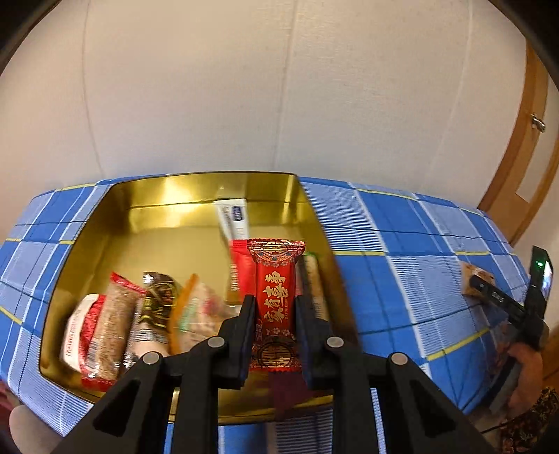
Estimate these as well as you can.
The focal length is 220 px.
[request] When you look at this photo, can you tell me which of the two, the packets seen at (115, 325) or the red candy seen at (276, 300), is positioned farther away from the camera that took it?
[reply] packets
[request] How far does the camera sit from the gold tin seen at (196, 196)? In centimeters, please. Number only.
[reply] 29.2
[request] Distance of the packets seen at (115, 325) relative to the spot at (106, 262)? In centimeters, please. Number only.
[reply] 11.5
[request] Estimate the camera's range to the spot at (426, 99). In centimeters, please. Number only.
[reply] 29.2
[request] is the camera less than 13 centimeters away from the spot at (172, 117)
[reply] Nope.
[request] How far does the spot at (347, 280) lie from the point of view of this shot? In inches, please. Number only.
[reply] 9.4
